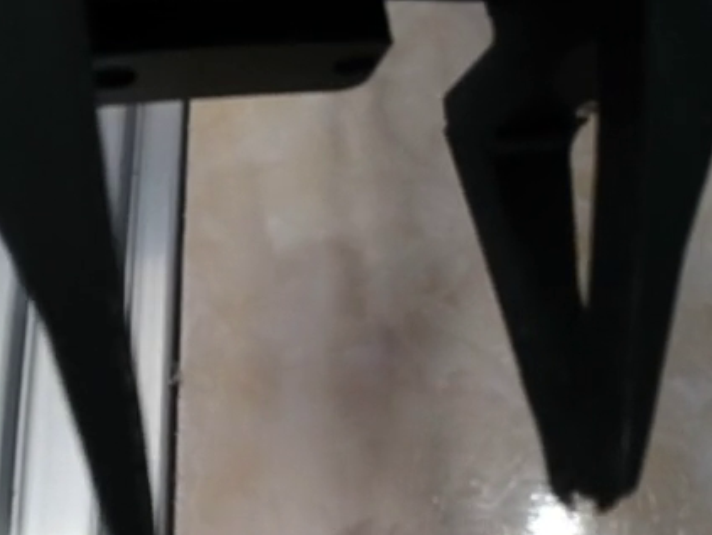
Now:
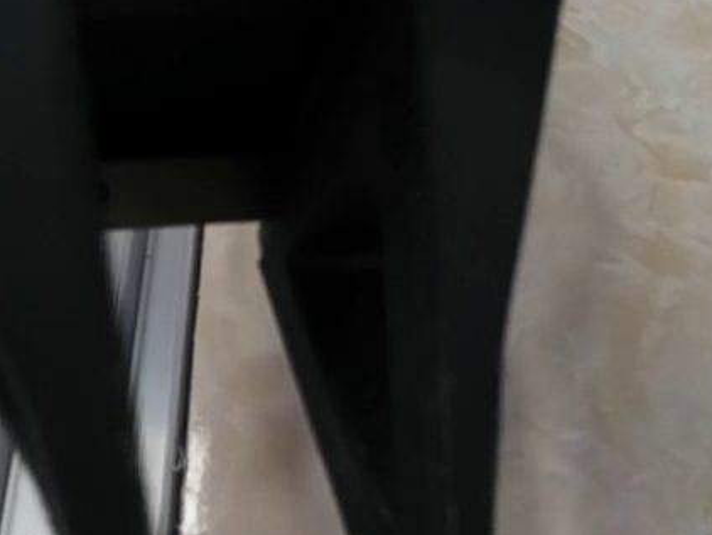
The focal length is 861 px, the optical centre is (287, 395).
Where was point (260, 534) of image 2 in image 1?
[245, 441]
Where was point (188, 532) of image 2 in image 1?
[183, 439]
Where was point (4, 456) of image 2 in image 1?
[18, 371]
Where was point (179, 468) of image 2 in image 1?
[174, 382]
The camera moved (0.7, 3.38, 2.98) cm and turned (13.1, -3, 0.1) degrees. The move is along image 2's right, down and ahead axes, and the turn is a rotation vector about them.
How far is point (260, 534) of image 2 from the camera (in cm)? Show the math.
Match in image 1: (245, 441)
Lens distortion: small
With the camera's turn undone = (245, 441) rotated by (-13.1, 3, -0.1) degrees = (290, 644)
Parallax in y = 644 - 534 = 110 px
Pixels from centre = 644 - 395 = 249 px
Depth = (focal length * move down - pixels from centre * move ahead) / parallax = (861 * 3.38 - 249 * 2.98) / 110 = (2910.18 - 742.02) / 110 = 2168.16 / 110 = 19.7 cm
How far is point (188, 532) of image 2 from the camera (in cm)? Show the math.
Match in image 1: (183, 439)
Lens distortion: small
With the camera's turn undone = (183, 439) rotated by (-13.1, 3, -0.1) degrees = (226, 642)
Parallax in y = 642 - 532 = 110 px
Pixels from centre = 642 - 395 = 247 px
Depth = (focal length * move down - pixels from centre * move ahead) / parallax = (861 * 3.38 - 247 * 2.98) / 110 = (2910.18 - 736.06) / 110 = 2174.12 / 110 = 19.8 cm
